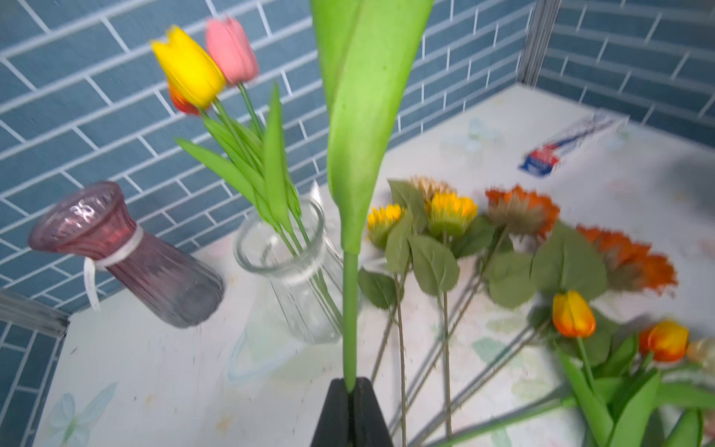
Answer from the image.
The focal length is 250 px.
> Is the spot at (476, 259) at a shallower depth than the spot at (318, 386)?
No
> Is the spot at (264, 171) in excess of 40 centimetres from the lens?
No
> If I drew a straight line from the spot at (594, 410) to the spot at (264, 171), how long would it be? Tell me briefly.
Just about 34.6 centimetres.
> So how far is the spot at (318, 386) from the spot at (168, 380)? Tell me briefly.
Somewhere around 23.0 centimetres.
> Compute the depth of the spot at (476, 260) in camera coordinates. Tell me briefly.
Approximately 36.2 centimetres.
